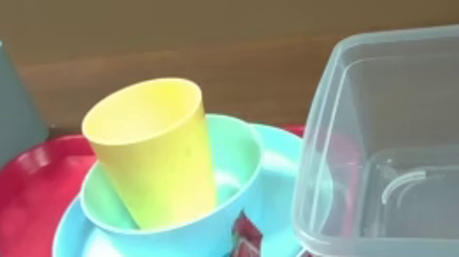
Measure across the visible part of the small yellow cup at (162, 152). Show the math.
Physical size ≈ 6.5 cm
Edges: (99, 164), (210, 144)
Apparent size = √((210 − 99)² + (164 − 144)²) = 113 px
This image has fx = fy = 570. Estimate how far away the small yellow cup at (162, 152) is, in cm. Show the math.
Depth = focal length × physical size ÷ apparent size = 570 × 6.5 ÷ 113 = 32.8 cm
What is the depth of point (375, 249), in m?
0.206
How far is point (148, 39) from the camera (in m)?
0.678
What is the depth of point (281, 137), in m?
0.421
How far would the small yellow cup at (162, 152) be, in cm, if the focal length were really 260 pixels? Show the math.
Depth = focal length × physical size ÷ apparent size = 260 × 6.5 ÷ 113 = 15.0 cm
